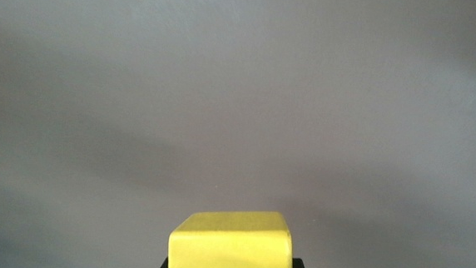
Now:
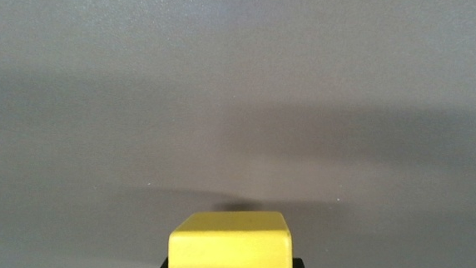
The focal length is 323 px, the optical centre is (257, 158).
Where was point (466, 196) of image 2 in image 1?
[377, 231]
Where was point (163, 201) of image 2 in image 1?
[222, 194]
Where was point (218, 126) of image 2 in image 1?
[263, 165]
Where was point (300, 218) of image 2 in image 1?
[291, 222]
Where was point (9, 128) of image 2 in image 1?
[155, 137]
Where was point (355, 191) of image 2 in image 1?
[323, 214]
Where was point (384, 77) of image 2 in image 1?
[349, 163]
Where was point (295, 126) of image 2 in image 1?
[301, 174]
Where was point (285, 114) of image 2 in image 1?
[298, 168]
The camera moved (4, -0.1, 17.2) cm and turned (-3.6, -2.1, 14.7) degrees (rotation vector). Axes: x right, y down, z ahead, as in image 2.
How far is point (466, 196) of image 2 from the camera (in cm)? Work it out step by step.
Same point in image 1: (377, 231)
Lens distortion: small
Without the rotation = (377, 231) rotated by (3.6, 2.1, -14.7) degrees = (402, 177)
Parallax in x = 402 − 466 = -64 px
Pixels from centre = 402 − 257 = 145 px
Depth = (focal length × move right − pixels from centre × move ahead) / parallax = (323 × 4 − 145 × 17.2) / (-64) = (1292 − 2494) / (-64) = -1202 / (-64) = 18.8 cm
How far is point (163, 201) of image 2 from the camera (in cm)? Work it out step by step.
Same point in image 1: (222, 194)
Lens distortion: small
Without the rotation = (222, 194) rotated by (3.6, 2.1, -14.7) degrees = (242, 180)
Parallax in x = 242 − 163 = 79 px
Pixels from centre = 242 − 257 = -15 px
Depth = (focal length × move right − pixels from centre × move ahead) / parallax = (323 × 4 − (-15) × 17.2) / 79 = (1292 − (-258)) / 79 = 1550 / 79 = 19.6 cm
